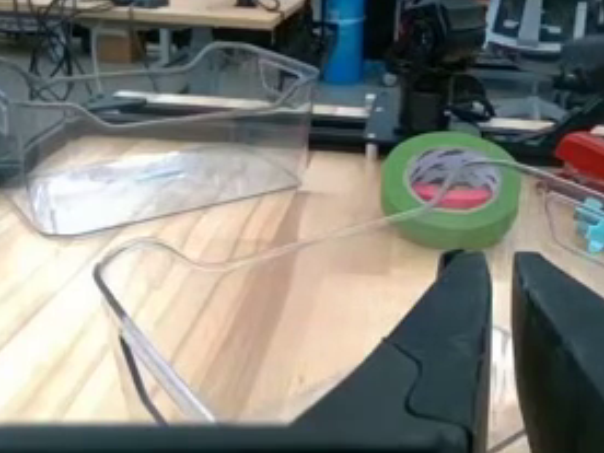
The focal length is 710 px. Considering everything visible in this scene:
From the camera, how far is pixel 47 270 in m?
0.526

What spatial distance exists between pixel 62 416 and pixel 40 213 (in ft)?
0.771

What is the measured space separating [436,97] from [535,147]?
0.404ft

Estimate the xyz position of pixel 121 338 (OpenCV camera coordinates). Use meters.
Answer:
(-0.099, 0.062, 0.437)

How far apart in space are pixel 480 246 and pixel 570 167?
17.7 centimetres

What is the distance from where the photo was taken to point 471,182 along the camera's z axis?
57.0cm

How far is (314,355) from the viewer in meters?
0.428

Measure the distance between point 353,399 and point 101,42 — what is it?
7.560 ft

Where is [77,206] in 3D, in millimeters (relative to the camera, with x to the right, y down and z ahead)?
(-166, -17, 582)

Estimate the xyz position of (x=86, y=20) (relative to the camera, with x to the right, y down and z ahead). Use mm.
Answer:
(-572, -562, 2023)

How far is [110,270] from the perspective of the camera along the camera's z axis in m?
0.526

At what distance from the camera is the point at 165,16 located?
6.449 ft

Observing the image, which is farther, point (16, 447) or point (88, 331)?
point (88, 331)

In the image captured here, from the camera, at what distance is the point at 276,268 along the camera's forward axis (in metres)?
0.529

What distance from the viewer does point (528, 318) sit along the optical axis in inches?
3.49

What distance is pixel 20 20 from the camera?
212.5 cm

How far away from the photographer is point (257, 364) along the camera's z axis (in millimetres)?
423

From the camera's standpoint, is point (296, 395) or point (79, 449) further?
point (296, 395)

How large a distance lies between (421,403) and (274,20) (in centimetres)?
199.6

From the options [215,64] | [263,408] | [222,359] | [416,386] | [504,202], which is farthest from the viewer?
[215,64]

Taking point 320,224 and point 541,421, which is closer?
point 541,421

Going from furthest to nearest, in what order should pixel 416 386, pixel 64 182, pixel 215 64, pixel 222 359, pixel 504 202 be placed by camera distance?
pixel 215 64 > pixel 64 182 > pixel 504 202 > pixel 222 359 > pixel 416 386

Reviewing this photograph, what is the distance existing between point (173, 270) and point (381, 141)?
0.304 m
